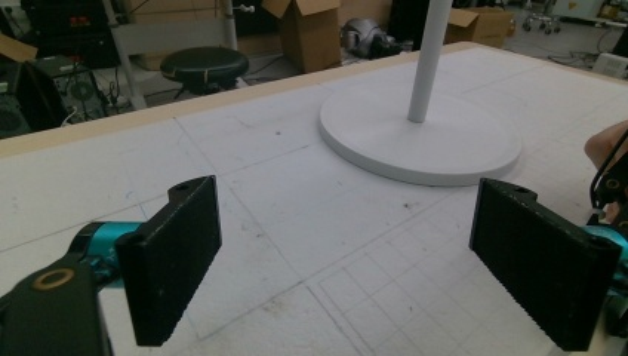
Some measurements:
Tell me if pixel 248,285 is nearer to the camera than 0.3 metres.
Yes

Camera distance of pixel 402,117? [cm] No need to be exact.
The depth is 35 centimetres.

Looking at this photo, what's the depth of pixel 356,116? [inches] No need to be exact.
About 14 inches.

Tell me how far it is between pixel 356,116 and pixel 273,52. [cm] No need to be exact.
I get 253 centimetres.

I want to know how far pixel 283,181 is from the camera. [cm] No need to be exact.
Maybe 27 centimetres.

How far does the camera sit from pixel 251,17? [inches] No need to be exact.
I'd say 96 inches.

